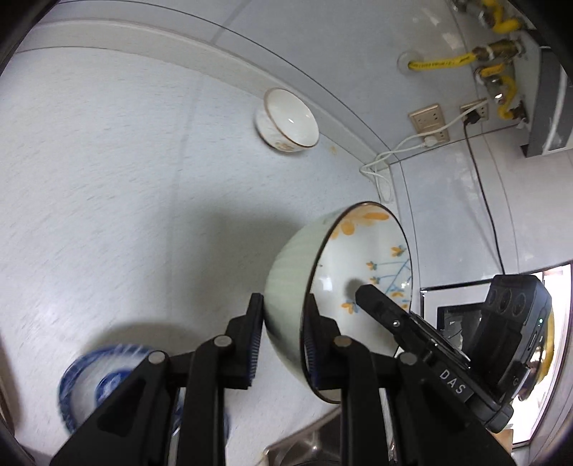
Can you see whether the surface at 454,143 or the white counter at 125,214 is farther from the camera?
surface at 454,143

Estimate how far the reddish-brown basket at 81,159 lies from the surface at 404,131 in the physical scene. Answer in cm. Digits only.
reddish-brown basket not visible

Can you tell me whether the surface at 298,110 or the surface at 422,309 is closer to the camera?
surface at 298,110

I want the depth gap: how far behind the surface at 212,69 is the surface at 422,247? Answer in cm. Digits only.
25.2

